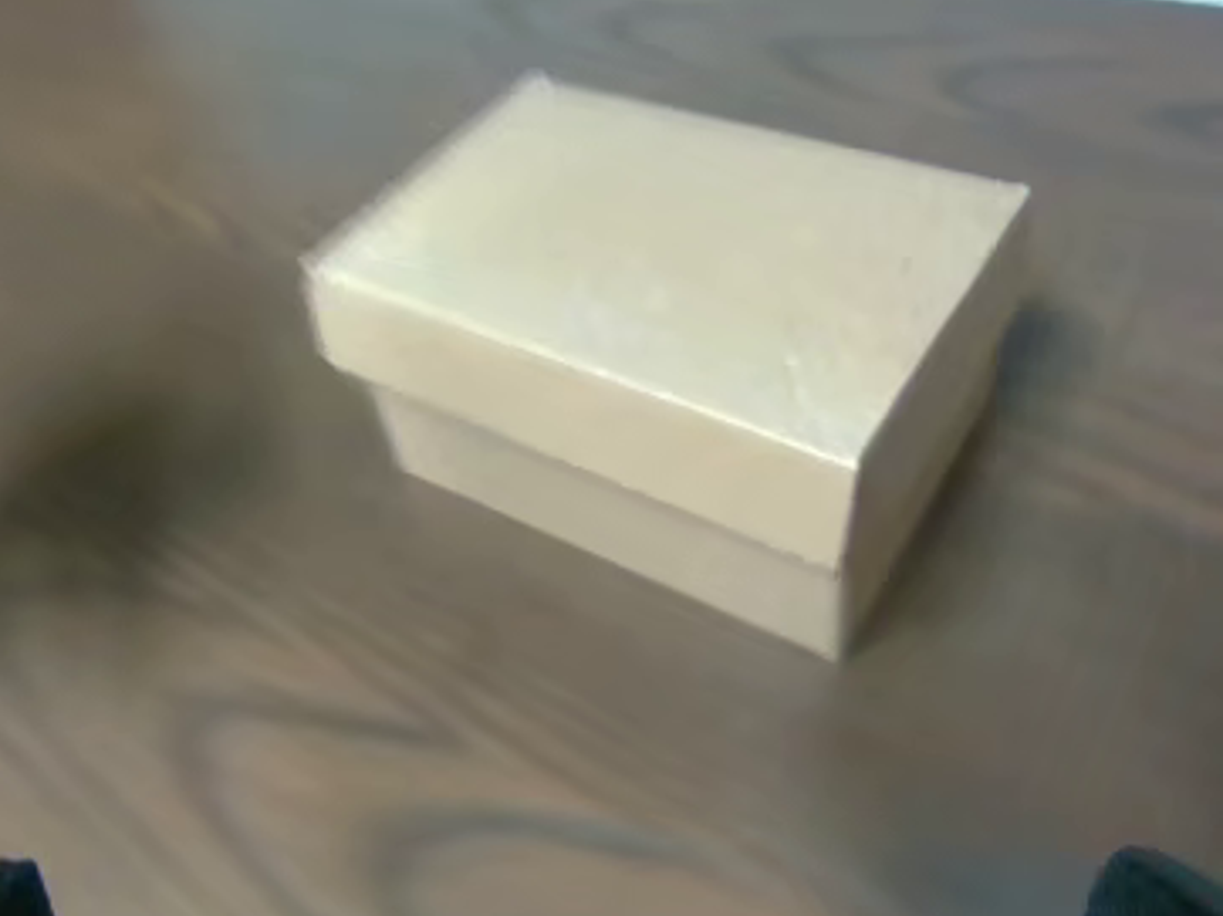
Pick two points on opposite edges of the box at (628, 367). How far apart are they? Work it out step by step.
True size ≈ 15.8 cm
Endpoints: (554, 536), (736, 125)
Apparent size = √((736 - 554)² + (536 - 125)²) = 449 px
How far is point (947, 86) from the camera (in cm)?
55.2
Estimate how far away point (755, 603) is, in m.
0.368
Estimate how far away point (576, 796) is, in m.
0.352
